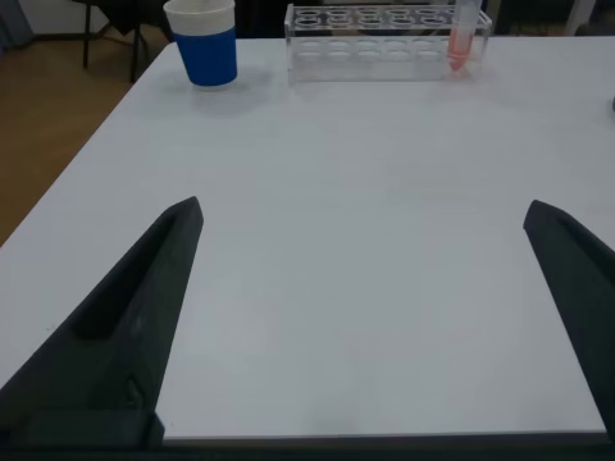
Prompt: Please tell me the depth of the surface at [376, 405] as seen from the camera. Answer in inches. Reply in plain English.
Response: The range from the camera to the surface at [376, 405] is 8.6 in.

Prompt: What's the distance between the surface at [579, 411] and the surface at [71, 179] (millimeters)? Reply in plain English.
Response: In the real scene, the surface at [579, 411] and the surface at [71, 179] are separated by 419 mm, point to point.

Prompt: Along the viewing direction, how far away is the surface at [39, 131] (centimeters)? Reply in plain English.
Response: In this image, the depth of the surface at [39, 131] is roughly 190.9 cm.

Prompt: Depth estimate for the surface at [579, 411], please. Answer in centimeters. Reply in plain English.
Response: Seen from the camera, the surface at [579, 411] lies at a depth of 20.8 cm.

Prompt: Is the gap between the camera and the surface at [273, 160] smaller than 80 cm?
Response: yep

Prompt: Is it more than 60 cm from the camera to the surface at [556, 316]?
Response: nope

